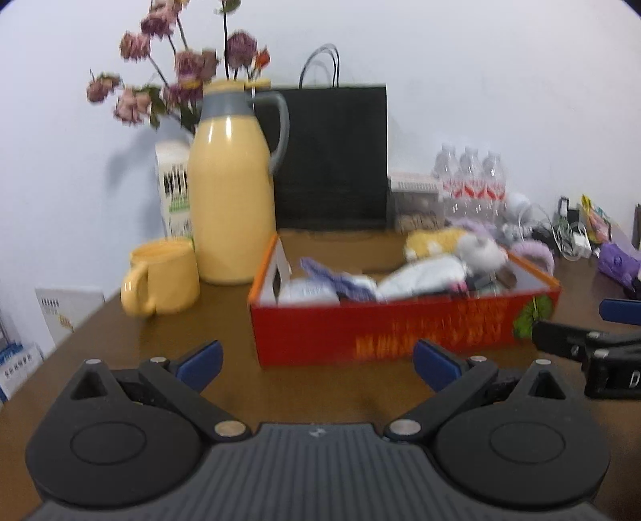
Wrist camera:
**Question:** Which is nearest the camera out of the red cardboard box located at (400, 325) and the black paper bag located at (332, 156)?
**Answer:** the red cardboard box

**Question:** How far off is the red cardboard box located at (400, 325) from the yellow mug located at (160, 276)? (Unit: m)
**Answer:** 0.29 m

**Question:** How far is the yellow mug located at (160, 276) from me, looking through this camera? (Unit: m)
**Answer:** 0.34 m

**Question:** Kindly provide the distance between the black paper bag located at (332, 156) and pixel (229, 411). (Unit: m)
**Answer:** 0.47 m

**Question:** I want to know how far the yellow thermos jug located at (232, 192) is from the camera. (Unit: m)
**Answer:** 0.41 m

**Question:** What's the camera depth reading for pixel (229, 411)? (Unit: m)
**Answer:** 0.22 m

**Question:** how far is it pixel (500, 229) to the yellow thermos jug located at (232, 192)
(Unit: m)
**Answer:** 0.64 m

